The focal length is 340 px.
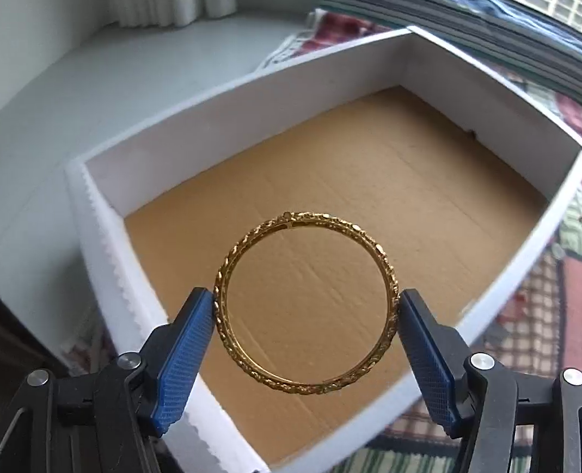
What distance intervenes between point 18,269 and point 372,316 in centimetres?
41.5

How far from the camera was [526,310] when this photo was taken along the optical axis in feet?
0.92

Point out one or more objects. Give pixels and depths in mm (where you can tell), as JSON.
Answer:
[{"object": "folded striped blanket", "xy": [443, 6], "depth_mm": 503}, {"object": "gold bangle", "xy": [307, 223]}, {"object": "white box", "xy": [220, 104], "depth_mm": 321}]

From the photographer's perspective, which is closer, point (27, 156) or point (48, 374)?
point (48, 374)

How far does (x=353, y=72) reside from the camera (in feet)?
1.32

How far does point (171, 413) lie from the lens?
75 mm

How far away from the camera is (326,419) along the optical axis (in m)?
0.24

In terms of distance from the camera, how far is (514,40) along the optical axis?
483 mm

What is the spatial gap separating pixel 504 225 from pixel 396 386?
0.27m

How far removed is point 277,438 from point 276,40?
2.150 ft

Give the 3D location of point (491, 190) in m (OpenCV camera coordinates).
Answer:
(0.249, -0.053, 0.362)

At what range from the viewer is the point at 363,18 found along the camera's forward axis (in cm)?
58.2

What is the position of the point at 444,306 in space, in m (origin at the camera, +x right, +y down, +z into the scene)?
(0.143, 0.068, 0.289)

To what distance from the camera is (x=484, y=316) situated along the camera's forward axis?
18.4 centimetres

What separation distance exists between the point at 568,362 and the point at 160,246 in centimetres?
44.6

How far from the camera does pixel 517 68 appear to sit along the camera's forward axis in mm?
516

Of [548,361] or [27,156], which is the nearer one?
[548,361]

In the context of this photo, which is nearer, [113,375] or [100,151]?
[113,375]
